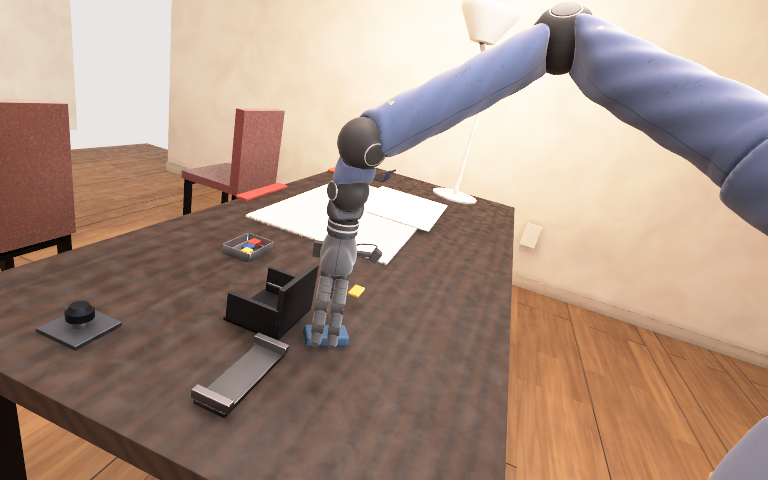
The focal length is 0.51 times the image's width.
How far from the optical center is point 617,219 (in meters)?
2.962

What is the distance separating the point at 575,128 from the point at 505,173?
564 mm

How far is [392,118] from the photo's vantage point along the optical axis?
0.664 metres

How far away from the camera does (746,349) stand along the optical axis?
115.92 inches

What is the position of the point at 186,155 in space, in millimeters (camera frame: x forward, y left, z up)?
(3961, 1939, 830)

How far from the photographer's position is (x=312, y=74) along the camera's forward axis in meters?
3.342

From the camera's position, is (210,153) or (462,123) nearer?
(462,123)

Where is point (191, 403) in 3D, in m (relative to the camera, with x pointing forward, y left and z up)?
(0.638, 0.304, -0.258)

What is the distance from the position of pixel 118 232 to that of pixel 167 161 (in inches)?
63.28

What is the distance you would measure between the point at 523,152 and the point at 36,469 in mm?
3079

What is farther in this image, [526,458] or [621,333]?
[621,333]

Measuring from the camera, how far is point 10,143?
4.434 feet

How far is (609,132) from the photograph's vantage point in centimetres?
281.8

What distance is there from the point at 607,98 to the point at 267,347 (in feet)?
2.401

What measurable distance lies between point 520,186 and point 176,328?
2.792 metres

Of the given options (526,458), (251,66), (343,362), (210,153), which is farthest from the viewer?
(210,153)

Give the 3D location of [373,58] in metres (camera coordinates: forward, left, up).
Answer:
(3.157, 0.082, 1.420)

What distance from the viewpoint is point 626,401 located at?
7.199 ft

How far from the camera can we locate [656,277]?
2.995 metres

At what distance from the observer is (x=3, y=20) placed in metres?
3.763

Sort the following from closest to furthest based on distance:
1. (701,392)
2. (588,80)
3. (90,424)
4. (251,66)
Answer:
(90,424) < (588,80) < (701,392) < (251,66)

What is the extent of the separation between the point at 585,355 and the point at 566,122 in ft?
5.261

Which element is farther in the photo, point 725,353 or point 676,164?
point 725,353
